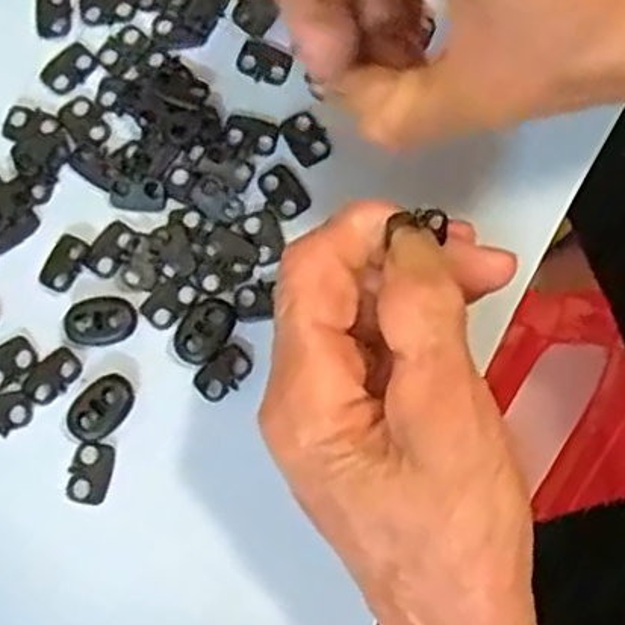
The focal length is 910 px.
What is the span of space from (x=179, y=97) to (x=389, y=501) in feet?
0.503

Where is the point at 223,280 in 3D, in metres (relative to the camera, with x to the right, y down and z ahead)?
(-0.028, -0.011, 0.297)

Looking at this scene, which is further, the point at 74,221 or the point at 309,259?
the point at 74,221

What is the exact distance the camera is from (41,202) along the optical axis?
0.303 meters

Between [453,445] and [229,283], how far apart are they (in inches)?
4.16

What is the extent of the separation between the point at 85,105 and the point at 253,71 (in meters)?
0.056

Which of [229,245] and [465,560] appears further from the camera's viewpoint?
[229,245]

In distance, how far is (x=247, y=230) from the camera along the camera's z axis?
0.298 m

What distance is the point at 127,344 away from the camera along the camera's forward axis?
0.973 ft

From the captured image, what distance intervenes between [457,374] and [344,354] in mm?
33

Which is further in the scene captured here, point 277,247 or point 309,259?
point 277,247

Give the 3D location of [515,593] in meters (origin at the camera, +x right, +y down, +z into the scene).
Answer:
(0.051, 0.070, 0.229)

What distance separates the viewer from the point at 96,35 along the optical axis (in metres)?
0.309

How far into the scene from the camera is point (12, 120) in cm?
30.7

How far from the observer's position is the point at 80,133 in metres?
0.304

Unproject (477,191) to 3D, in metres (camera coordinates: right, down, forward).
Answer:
(0.055, -0.040, 0.298)

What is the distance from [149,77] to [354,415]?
0.463 feet

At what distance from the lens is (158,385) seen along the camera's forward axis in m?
0.294

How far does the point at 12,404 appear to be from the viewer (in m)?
0.295

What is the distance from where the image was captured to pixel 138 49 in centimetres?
30.7
